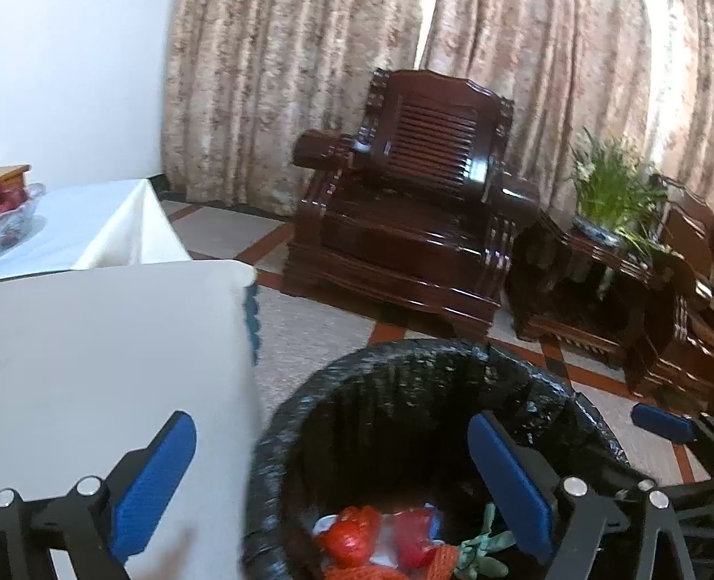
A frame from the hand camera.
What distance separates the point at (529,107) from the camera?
It's 57 in away.
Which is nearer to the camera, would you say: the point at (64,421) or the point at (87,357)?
It's the point at (64,421).
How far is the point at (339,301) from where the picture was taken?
Estimated at 54 in.
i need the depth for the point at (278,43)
The depth is 63 in.
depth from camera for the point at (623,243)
It's about 46 in away.
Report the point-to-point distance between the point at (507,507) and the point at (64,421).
Best guess: 13 in.
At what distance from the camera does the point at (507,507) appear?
The camera is 3 in from the point at (507,507).
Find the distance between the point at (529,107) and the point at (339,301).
I get 55 in.
